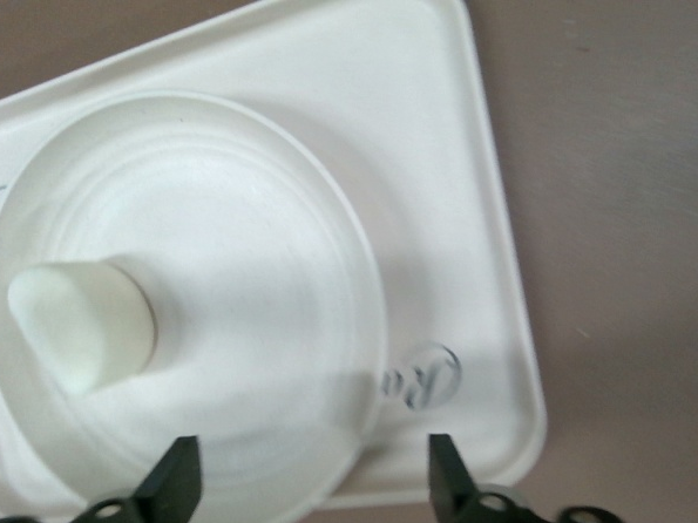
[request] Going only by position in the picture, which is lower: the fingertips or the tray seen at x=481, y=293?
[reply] the fingertips
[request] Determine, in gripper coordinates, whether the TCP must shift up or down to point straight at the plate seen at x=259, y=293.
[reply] up
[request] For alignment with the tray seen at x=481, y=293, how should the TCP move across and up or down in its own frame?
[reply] 6.9 centimetres to the right, 5.2 centimetres up
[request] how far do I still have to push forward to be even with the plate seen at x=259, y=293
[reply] 5.4 centimetres
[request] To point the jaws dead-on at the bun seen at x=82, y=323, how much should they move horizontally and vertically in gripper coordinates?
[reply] 10.5 centimetres to the left, 3.7 centimetres up
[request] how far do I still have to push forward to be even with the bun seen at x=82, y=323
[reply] 4.3 centimetres
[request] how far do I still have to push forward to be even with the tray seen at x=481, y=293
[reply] 3.2 centimetres
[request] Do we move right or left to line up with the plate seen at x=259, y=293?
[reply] left
